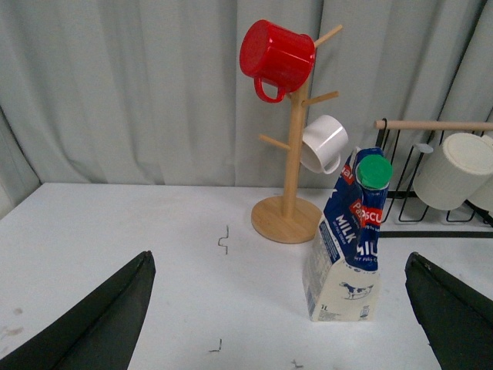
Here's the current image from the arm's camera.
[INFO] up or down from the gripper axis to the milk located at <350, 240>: down
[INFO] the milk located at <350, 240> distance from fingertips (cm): 23.7
